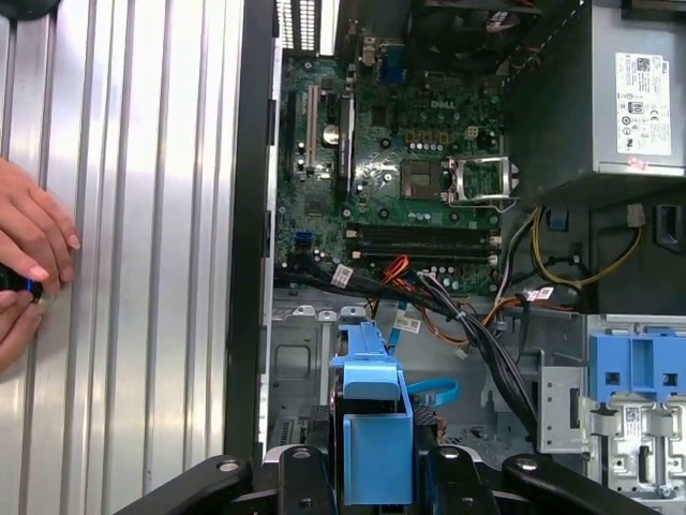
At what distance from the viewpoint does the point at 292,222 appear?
0.43 m

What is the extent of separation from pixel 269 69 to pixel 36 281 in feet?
1.04

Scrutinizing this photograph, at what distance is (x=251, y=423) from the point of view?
0.889 ft

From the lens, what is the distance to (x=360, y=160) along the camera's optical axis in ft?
1.45

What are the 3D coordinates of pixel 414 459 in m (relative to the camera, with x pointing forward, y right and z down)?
(0.128, 0.022, 0.059)

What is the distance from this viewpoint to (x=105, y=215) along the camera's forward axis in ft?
1.45

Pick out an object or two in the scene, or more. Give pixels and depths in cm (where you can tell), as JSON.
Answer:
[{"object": "blue carrier", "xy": [375, 430], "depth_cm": 13.0}, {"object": "blue flat cable", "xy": [429, 392]}]

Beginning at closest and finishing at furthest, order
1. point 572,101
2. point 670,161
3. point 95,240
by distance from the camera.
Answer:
point 670,161
point 572,101
point 95,240

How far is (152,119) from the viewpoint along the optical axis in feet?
1.47

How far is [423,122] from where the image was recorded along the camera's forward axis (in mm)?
452

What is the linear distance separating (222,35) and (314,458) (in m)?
0.48

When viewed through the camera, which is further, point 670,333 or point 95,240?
point 95,240

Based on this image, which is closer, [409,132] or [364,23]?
[364,23]

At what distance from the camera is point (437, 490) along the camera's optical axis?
0.10 metres

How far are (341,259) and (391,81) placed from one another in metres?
0.20

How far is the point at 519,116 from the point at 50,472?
59.7 centimetres

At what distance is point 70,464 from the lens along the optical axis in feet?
1.40

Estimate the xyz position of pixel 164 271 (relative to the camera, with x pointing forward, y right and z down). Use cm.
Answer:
(44.2, -18.3, 1.0)
